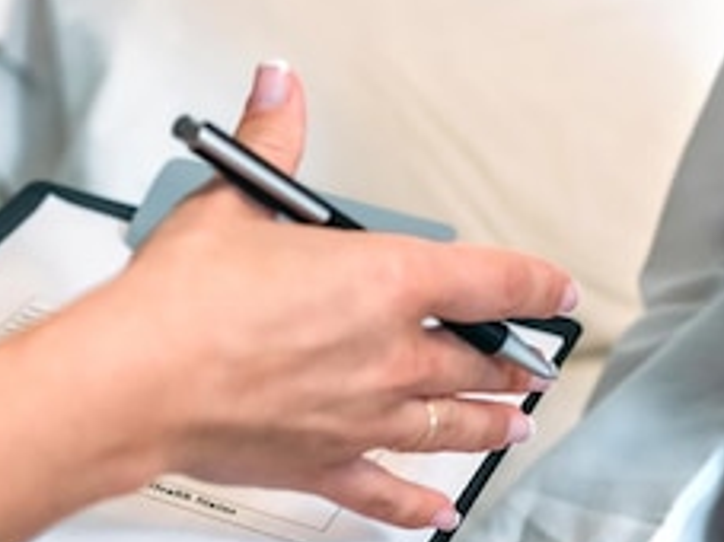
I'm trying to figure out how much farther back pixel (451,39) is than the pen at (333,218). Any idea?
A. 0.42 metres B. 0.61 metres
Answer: B
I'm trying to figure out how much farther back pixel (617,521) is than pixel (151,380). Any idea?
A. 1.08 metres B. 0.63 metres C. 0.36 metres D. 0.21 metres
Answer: C
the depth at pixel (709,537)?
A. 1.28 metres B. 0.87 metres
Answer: A
